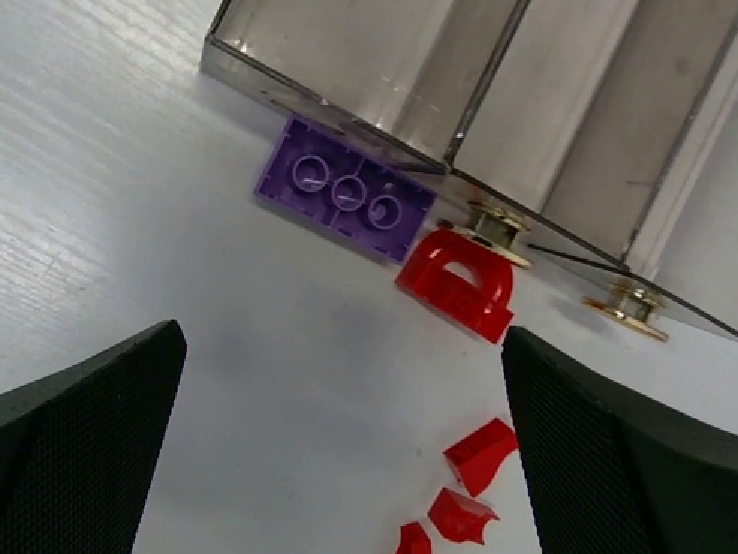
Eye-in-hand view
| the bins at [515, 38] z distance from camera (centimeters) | 24.3 |
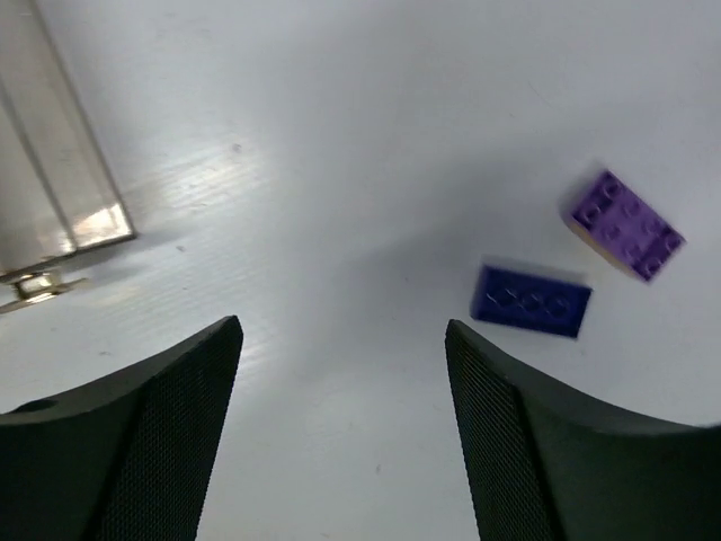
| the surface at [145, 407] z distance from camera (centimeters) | 8.6 |
